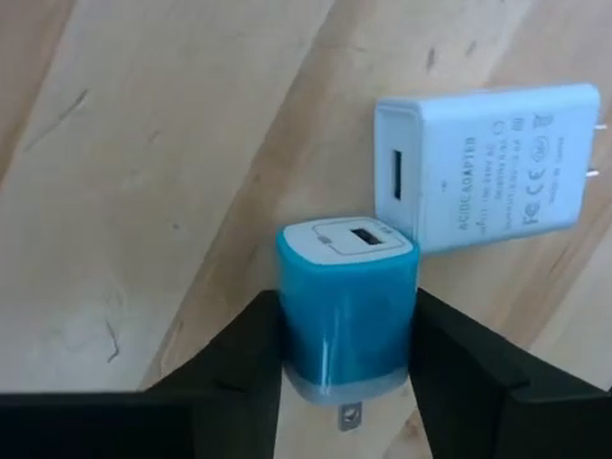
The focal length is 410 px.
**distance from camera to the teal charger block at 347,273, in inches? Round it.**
Looks like 3 in.

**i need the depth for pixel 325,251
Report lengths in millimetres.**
It's 86 mm away.

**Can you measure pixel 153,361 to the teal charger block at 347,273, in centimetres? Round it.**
Around 6 cm.

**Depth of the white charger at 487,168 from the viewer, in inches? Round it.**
Around 4 in.

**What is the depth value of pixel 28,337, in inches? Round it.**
It's 4 in away.

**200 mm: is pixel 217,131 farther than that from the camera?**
No.

